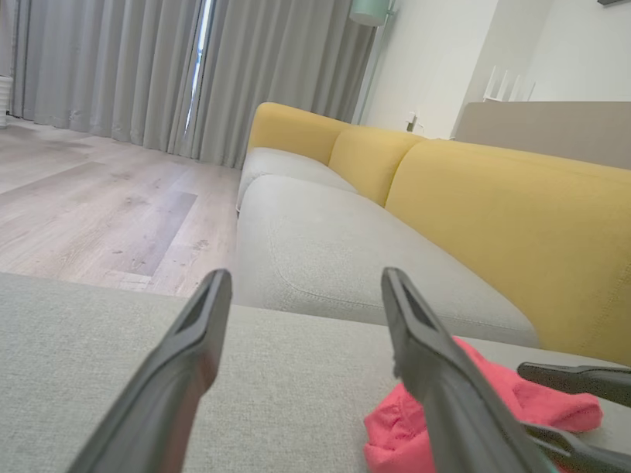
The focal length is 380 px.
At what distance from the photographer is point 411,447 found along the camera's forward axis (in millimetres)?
217

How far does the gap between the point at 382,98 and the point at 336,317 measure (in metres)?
2.681

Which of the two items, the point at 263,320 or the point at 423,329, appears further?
the point at 263,320

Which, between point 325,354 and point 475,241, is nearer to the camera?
point 325,354

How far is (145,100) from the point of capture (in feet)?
10.729

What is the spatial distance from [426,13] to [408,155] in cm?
144.3

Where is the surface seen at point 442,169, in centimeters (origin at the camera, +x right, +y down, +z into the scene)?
(44.3, -23.1, 134.4)

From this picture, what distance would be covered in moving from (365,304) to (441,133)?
1.619 m

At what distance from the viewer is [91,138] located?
303.5 cm

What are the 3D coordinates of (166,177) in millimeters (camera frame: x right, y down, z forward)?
(-989, -391, 2509)

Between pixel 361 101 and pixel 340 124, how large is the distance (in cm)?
79.5

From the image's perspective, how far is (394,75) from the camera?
281.2 cm

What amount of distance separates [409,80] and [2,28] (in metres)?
2.961

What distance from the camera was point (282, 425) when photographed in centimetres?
25.9

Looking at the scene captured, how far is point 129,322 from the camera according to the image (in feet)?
1.097

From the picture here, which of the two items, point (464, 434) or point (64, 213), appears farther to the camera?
point (64, 213)

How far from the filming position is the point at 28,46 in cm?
294.9

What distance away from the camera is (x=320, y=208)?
108.1cm

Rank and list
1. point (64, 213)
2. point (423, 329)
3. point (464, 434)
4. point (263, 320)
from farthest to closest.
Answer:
point (64, 213)
point (263, 320)
point (423, 329)
point (464, 434)

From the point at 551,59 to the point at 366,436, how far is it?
2.058 meters

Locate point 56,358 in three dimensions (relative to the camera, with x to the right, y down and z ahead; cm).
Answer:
(-19.0, 9.0, 26.5)

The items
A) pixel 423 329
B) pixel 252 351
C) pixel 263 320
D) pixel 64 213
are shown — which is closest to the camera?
pixel 423 329

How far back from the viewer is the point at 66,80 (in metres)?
3.090
